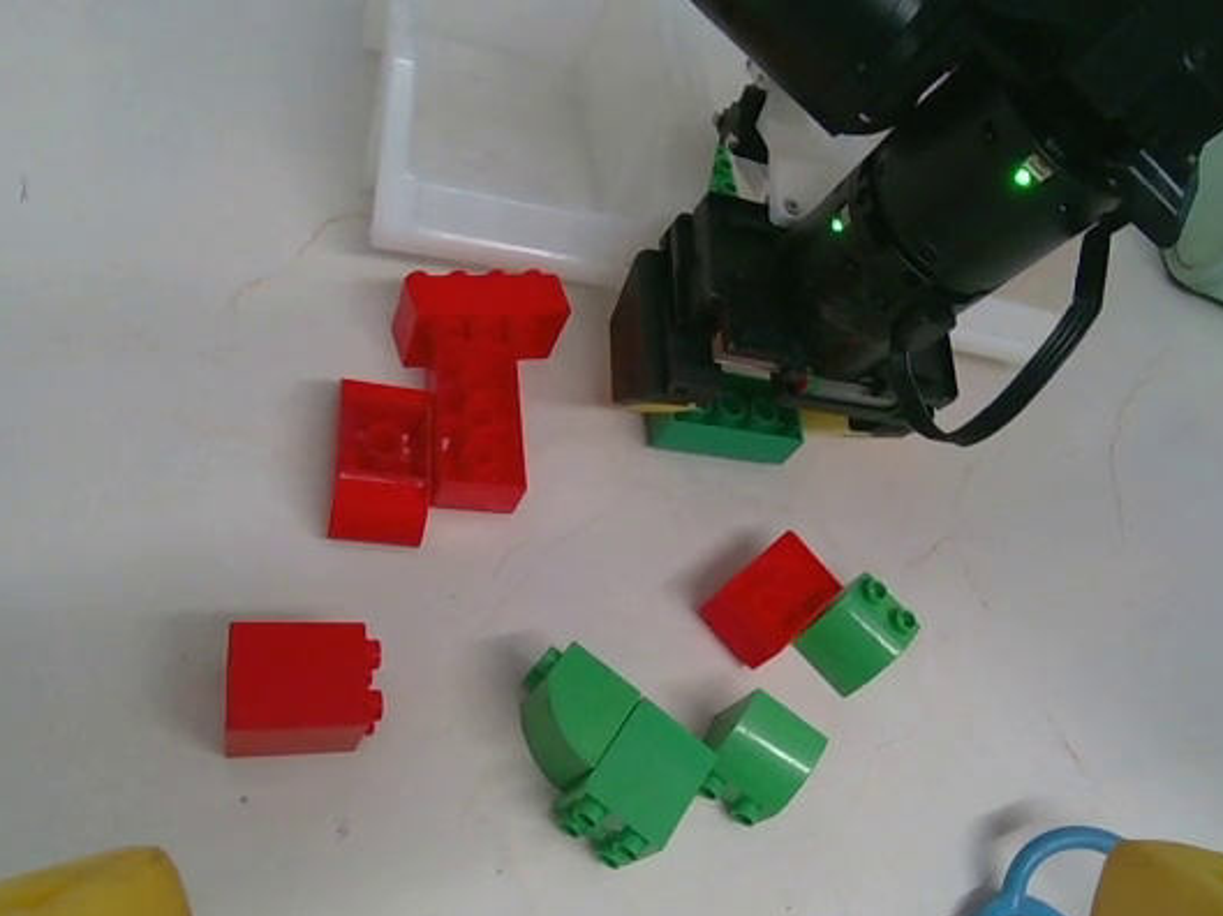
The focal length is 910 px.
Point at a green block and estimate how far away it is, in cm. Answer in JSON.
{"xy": [865, 625], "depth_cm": 35.1}
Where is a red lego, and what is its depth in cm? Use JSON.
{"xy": [301, 699], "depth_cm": 25.6}
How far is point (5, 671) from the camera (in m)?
0.257
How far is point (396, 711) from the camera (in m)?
0.295
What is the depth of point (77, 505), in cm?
28.5
